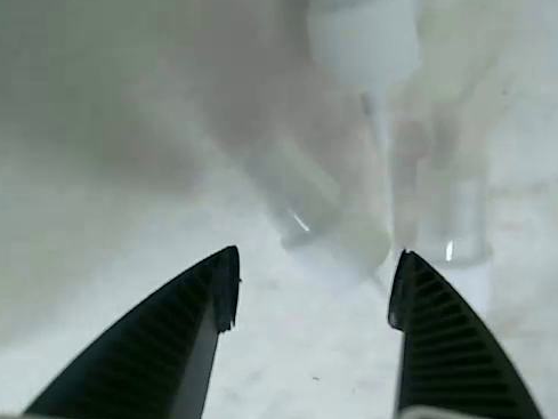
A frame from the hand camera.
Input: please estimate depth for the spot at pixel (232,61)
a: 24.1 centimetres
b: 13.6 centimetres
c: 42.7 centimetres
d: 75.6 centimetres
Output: b
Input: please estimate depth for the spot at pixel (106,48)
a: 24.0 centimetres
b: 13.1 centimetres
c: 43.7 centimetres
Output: b
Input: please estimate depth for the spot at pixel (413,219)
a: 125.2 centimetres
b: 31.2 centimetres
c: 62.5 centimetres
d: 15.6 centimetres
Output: d
